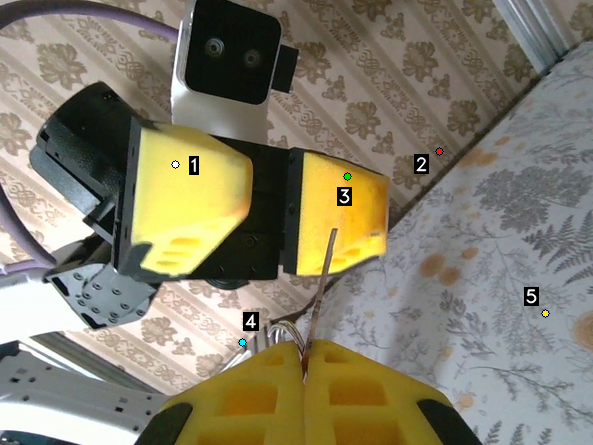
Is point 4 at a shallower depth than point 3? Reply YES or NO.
NO
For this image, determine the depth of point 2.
693 mm
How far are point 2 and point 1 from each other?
677 mm
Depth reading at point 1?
99 mm
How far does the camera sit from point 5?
340 mm
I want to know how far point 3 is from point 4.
685 mm
